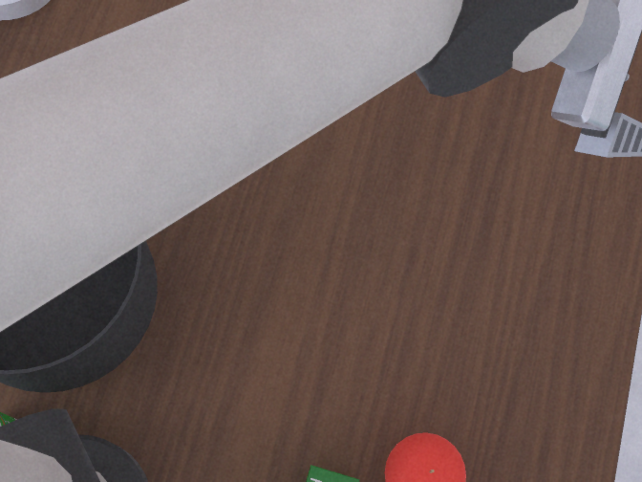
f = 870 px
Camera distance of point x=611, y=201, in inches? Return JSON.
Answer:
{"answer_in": 34.9}
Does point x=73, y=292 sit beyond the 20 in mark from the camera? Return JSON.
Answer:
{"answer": true}
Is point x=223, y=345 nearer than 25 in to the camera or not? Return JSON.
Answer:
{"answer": false}
